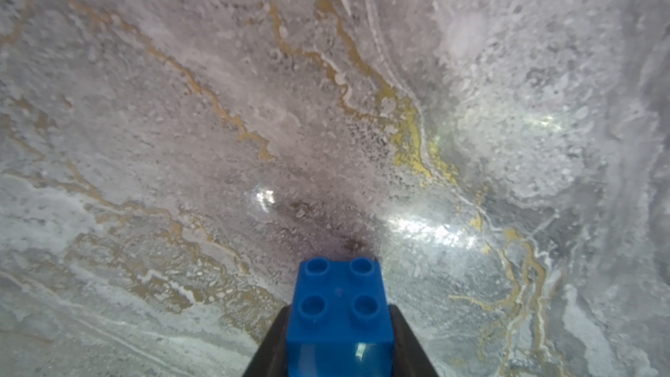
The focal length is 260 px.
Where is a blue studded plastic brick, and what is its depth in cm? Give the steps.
Position in the image: (340, 330)
Edges: (286, 331), (392, 331)
Size in pixels = 392 - 286 = 106 px
Actual size ≈ 3.1 cm
Depth = focal length * actual size / size in pixels = 260 * 3.1 / 106 = 7.6 cm
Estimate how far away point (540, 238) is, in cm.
10.2
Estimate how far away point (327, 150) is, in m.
0.088
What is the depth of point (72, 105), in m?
0.081
